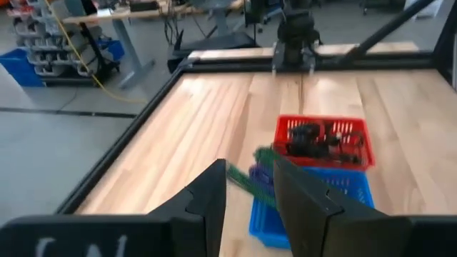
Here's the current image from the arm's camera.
(1) Up or down, and how much, to bring the fingers in line with the blue basket located at [270, 225] in the wrist camera picture? A rough figure will do. Reply in plain English.
Solution: 198 millimetres down relative to the gripper axis.
(2) Would a 200 millimetres advance of the TCP along its approach vector fall short of the red basket located at [325, 140]? (Y/N)
Solution: Y
(3) left or right of the gripper, the blue basket located at [270, 225]? Reply in plain English.
Solution: From what I can see, right.
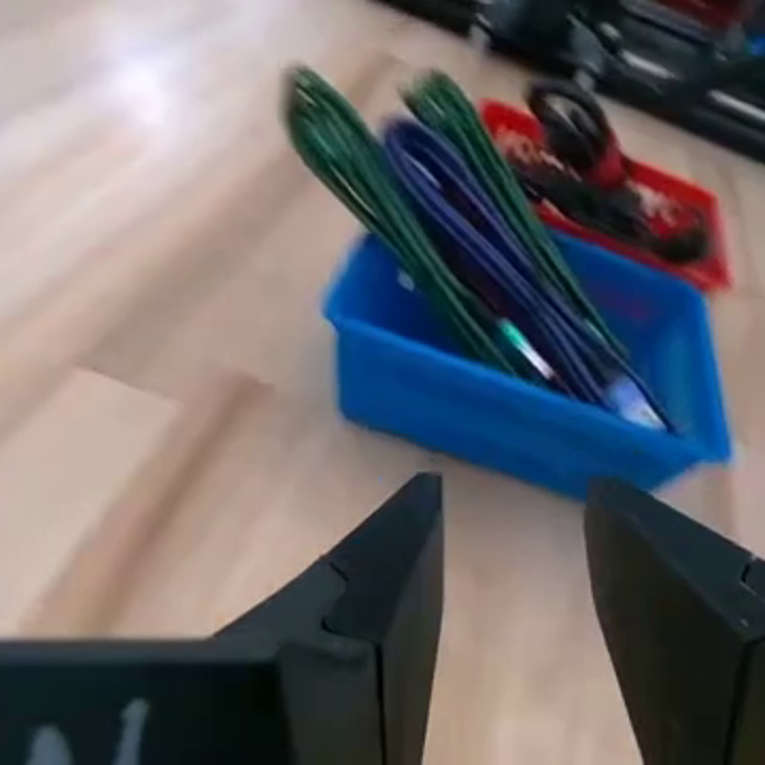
(4) Would a 200 millimetres advance of the TCP along its approach vector fall short of the blue basket located at [513, 404]? (Y/N)
Solution: N
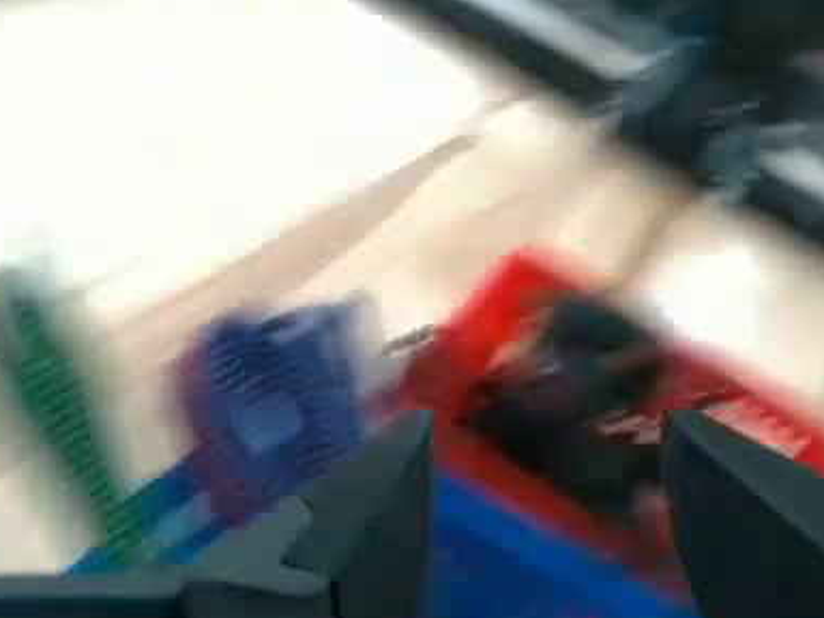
(5) Would a 40 millimetres advance of the TCP along its approach vector fall short of the blue basket located at [528, 595]? (Y/N)
Solution: Y
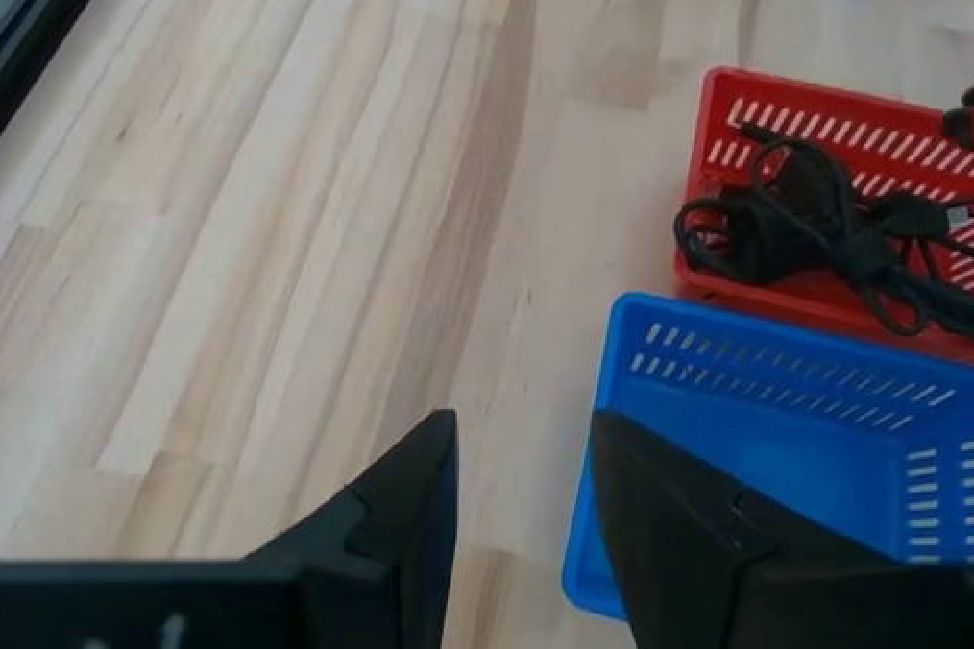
(6) Would a 500 millimetres advance of the TCP along its approach vector fall short of the red basket located at [755, 116]? (Y/N)
Solution: N
